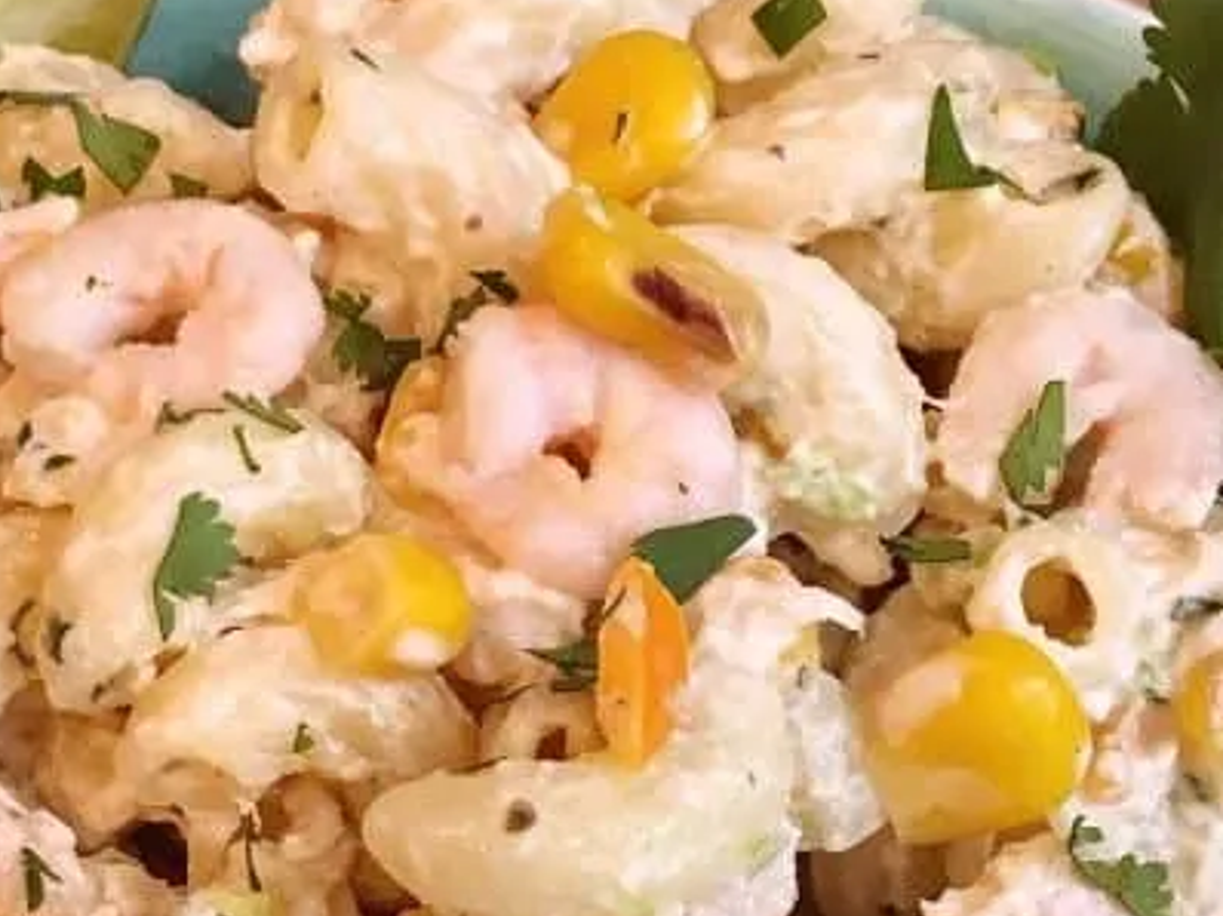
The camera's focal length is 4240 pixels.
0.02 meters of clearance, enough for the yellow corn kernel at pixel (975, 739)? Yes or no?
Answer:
Yes
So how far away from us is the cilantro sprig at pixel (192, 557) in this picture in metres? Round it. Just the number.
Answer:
0.22
